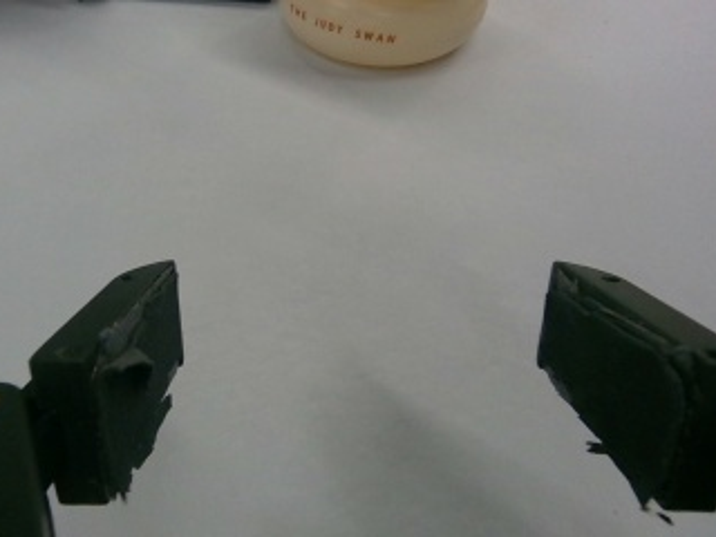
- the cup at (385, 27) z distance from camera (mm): 210
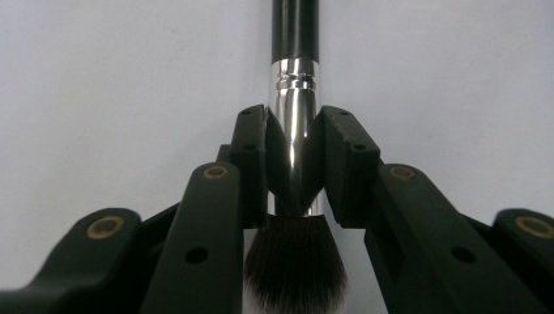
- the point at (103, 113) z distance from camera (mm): 108
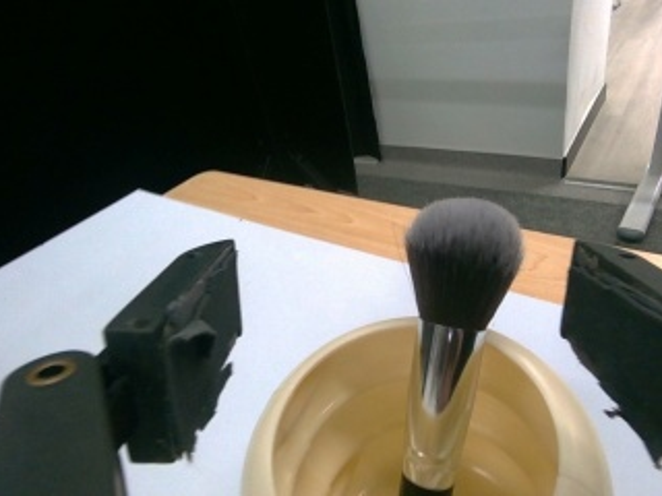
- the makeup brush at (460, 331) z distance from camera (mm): 92
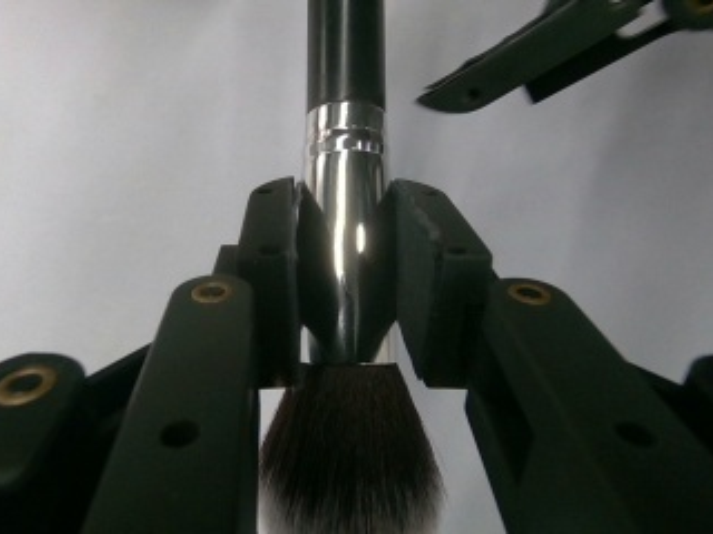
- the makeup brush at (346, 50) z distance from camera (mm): 90
